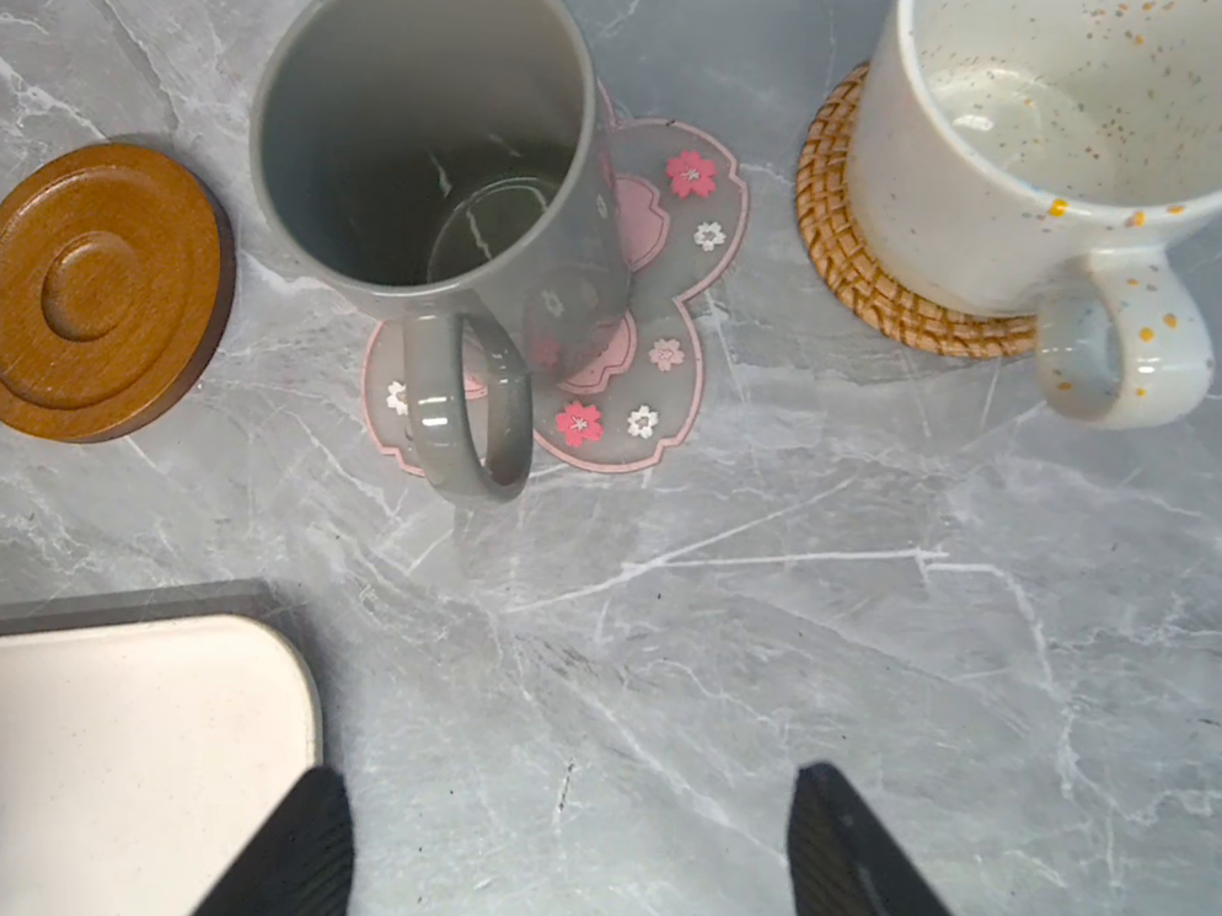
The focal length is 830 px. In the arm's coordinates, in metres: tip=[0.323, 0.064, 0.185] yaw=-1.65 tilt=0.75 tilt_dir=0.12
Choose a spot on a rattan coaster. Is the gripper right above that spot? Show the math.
Rattan coaster: at (852, 261)
Going straight down, the gripper lands at: (659, 659)
Error right in the image: about 0.067 m
Error up in the image: about 0.117 m
Image right, in the arm's axes = (cos(yaw), sin(yaw)) = (cos(-1.65), sin(-1.65)) = (-0.079, -0.997)
Image up, in the arm's axes = (-sin(yaw), cos(yaw)) = (0.997, -0.079)
Move = error right * image right + error up * image up = 0.067 * (-0.079, -0.997) + 0.117 * (0.997, -0.079) = (0.111, -0.076) m
Target = tip + move = (0.323, 0.064) + (0.111, -0.076) = (0.434, -0.012) m
Length of the move = sqrt(0.111^2 + (-0.076)^2) = 0.135 m
Lined up (within 0.02 m)? 0.135 >= 0.02, so no
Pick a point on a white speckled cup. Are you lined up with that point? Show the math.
White speckled cup: at (1103, 69)
Going straight down, the gripper lands at: (659, 659)
Error right in the image: about 0.139 m
Error up in the image: about 0.159 m
Image right, in the arm's axes = (cos(yaw), sin(yaw)) = (cos(-1.65), sin(-1.65)) = (-0.079, -0.997)
Image up, in the arm's axes = (-sin(yaw), cos(yaw)) = (0.997, -0.079)
Move = error right * image right + error up * image up = 0.139 * (-0.079, -0.997) + 0.159 * (0.997, -0.079) = (0.148, -0.151) m
Target = tip + move = (0.323, 0.064) + (0.148, -0.151) = (0.471, -0.087) m
Length of the move = sqrt(0.148^2 + (-0.151)^2) = 0.211 m
Lined up (within 0.02 m)? 0.211 >= 0.02, so no
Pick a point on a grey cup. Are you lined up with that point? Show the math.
Grey cup: at (425, 132)
Going straight down, the gripper lands at: (659, 659)
Error right in the image: about -0.061 m
Error up in the image: about 0.144 m
Image right, in the arm's axes = (cos(yaw), sin(yaw)) = (cos(-1.65), sin(-1.65)) = (-0.079, -0.997)
Image up, in the arm's axes = (-sin(yaw), cos(yaw)) = (0.997, -0.079)
Move = error right * image right + error up * image up = -0.061 * (-0.079, -0.997) + 0.144 * (0.997, -0.079) = (0.148, 0.049) m
Target = tip + move = (0.323, 0.064) + (0.148, 0.049) = (0.471, 0.113) m
Length of the move = sqrt(0.148^2 + 0.049^2) = 0.156 m
Lined up (within 0.02 m)? 0.156 >= 0.02, so no
